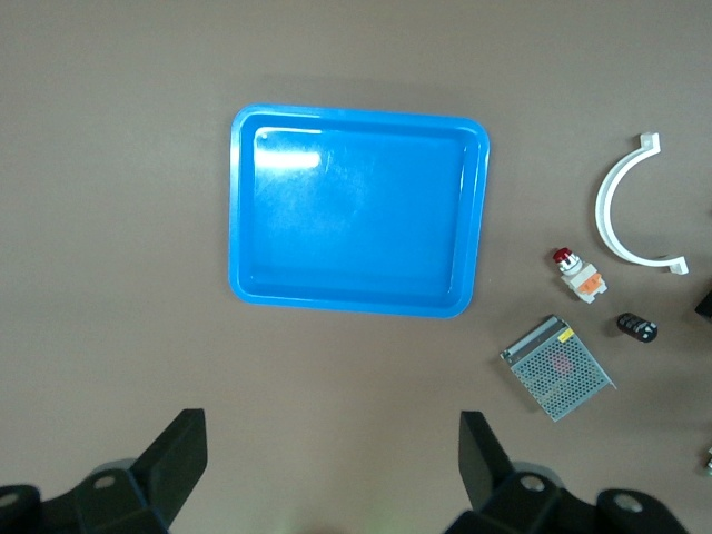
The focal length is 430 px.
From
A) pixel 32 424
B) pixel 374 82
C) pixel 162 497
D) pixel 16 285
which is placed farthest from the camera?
pixel 32 424

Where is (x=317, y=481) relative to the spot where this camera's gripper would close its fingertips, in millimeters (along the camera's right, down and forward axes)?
(-56, 269, 514)

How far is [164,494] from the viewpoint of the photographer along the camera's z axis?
0.120 meters

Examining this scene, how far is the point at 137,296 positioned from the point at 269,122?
0.315 m

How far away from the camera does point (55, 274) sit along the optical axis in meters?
0.619

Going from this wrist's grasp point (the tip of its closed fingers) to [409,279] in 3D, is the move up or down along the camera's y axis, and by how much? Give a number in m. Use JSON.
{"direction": "up", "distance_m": 0.051}

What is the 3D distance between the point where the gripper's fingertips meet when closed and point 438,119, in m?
0.471

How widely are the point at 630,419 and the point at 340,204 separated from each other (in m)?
0.547

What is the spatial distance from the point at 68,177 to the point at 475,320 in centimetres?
60.8

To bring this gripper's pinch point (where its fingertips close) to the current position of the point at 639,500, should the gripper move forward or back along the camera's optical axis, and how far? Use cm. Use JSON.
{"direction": "back", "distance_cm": 7.0}

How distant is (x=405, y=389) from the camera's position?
64.8 cm

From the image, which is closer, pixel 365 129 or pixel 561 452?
pixel 365 129

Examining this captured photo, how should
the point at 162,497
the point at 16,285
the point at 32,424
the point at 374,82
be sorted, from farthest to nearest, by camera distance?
the point at 32,424 > the point at 16,285 > the point at 374,82 > the point at 162,497

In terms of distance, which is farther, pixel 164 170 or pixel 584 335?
pixel 584 335

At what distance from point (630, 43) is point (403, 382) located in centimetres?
54.9

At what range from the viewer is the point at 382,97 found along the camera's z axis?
570mm

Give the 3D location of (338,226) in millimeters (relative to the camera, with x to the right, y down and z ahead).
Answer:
(-29, -63, 602)

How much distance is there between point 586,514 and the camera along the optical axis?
10.0 centimetres

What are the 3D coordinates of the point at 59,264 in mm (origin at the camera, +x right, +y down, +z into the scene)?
(-433, -11, 617)

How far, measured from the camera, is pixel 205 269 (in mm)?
616

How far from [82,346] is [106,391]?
0.077 m

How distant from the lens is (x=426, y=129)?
21.80 inches

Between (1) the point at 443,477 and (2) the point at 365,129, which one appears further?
(1) the point at 443,477

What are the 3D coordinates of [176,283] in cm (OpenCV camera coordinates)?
(-26.4, 1.6, 62.0)

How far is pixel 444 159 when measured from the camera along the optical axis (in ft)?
1.914

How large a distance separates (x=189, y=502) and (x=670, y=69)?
3.080 ft

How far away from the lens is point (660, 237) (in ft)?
1.968
